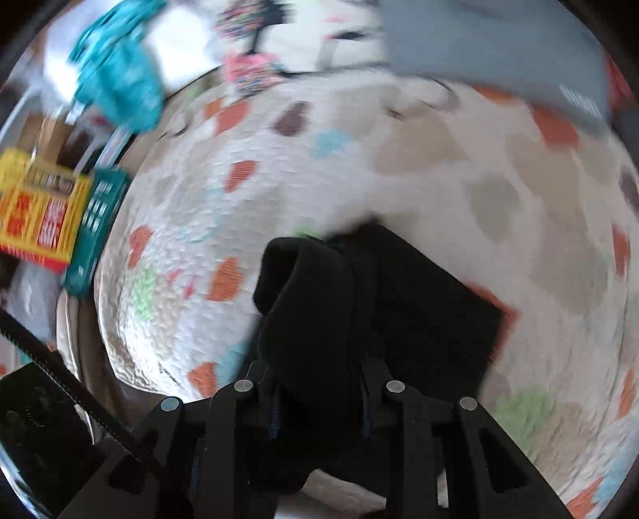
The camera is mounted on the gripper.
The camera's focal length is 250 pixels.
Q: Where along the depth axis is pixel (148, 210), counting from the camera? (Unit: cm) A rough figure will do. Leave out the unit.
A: 42
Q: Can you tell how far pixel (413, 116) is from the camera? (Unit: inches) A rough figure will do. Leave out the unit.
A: 10
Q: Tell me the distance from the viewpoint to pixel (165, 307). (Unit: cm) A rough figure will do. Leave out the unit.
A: 33
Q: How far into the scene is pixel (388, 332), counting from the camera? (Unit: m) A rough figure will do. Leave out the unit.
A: 0.17
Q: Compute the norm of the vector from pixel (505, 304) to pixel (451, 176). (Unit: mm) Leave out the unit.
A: 138
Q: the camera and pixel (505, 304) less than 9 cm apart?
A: No.
